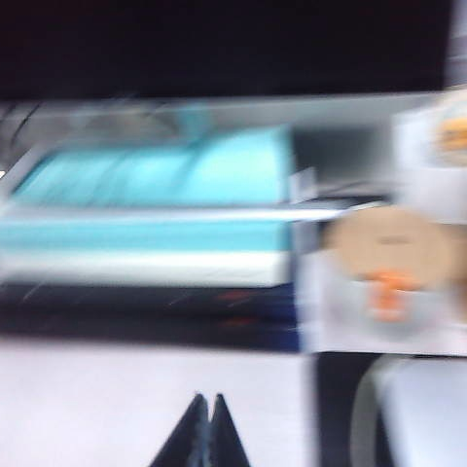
Q: How far across, left or right, is the stacked books at x=143, y=244 from the jaws?
A: right: 90 millimeters
B: left: 90 millimeters
A: B
Q: Given the gripper's current pointing direction, how far ahead of the fingertips is the stacked books at x=143, y=244?
A: 247 millimeters
B: 446 millimeters
C: 804 millimeters
A: A
